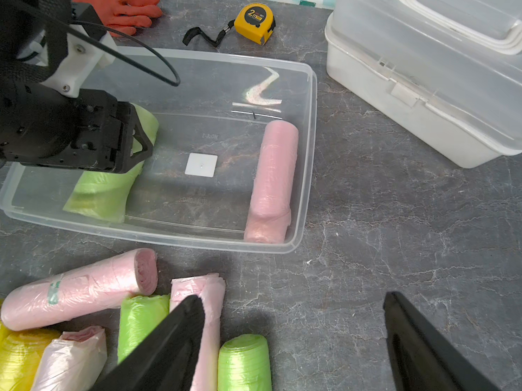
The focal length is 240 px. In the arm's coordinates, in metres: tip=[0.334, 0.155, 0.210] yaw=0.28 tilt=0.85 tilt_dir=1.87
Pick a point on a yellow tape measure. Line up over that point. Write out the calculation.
Yellow tape measure: at (255, 23)
Spot straight below the gripper: (294, 292)
Error right in the image ~ -0.067 m
Error up in the image ~ 0.374 m
Image right, in the arm's axes = (cos(yaw), sin(yaw)) = (cos(0.28), sin(0.28)) = (0.961, 0.276)
Image up, in the arm's axes = (-sin(yaw), cos(yaw)) = (-0.276, 0.961)
Move = error right * image right + error up * image up = -0.067 * (0.961, 0.276) + 0.374 * (-0.276, 0.961) = (-0.168, 0.341) m
Target = tip + move = (0.334, 0.155) + (-0.168, 0.341) = (0.166, 0.496) m
Length of the move = sqrt((-0.168)**2 + 0.341**2) = 0.380 m
Already lined up (within 0.02 m)? 0.380 >= 0.02, so no
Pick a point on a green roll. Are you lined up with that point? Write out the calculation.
Green roll: at (105, 193)
Spot straight below the gripper: (294, 292)
Error right in the image ~ -0.225 m
Error up in the image ~ 0.099 m
Image right, in the arm's axes = (cos(yaw), sin(yaw)) = (cos(0.28), sin(0.28)) = (0.961, 0.276)
Image up, in the arm's axes = (-sin(yaw), cos(yaw)) = (-0.276, 0.961)
Move = error right * image right + error up * image up = -0.225 * (0.961, 0.276) + 0.099 * (-0.276, 0.961) = (-0.244, 0.033) m
Target = tip + move = (0.334, 0.155) + (-0.244, 0.033) = (0.090, 0.188) m
Length of the move = sqrt((-0.244)**2 + 0.033**2) = 0.246 m
Lined up (within 0.02 m)? 0.246 >= 0.02, so no
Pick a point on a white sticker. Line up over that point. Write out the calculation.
White sticker: at (200, 163)
Spot straight below the gripper: (294, 292)
Error right in the image ~ -0.135 m
Error up in the image ~ 0.154 m
Image right, in the arm's axes = (cos(yaw), sin(yaw)) = (cos(0.28), sin(0.28)) = (0.961, 0.276)
Image up, in the arm's axes = (-sin(yaw), cos(yaw)) = (-0.276, 0.961)
Move = error right * image right + error up * image up = -0.135 * (0.961, 0.276) + 0.154 * (-0.276, 0.961) = (-0.172, 0.111) m
Target = tip + move = (0.334, 0.155) + (-0.172, 0.111) = (0.162, 0.266) m
Length of the move = sqrt((-0.172)**2 + 0.111**2) = 0.205 m
Already lined up (within 0.02 m)? 0.205 >= 0.02, so no
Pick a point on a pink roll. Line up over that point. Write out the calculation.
Pink roll: at (272, 179)
Spot straight below the gripper: (294, 292)
Error right in the image ~ -0.027 m
Error up in the image ~ 0.116 m
Image right, in the arm's axes = (cos(yaw), sin(yaw)) = (cos(0.28), sin(0.28)) = (0.961, 0.276)
Image up, in the arm's axes = (-sin(yaw), cos(yaw)) = (-0.276, 0.961)
Move = error right * image right + error up * image up = -0.027 * (0.961, 0.276) + 0.116 * (-0.276, 0.961) = (-0.058, 0.104) m
Target = tip + move = (0.334, 0.155) + (-0.058, 0.104) = (0.276, 0.259) m
Length of the move = sqrt((-0.058)**2 + 0.104**2) = 0.119 m
Already lined up (within 0.02 m)? 0.119 >= 0.02, so no
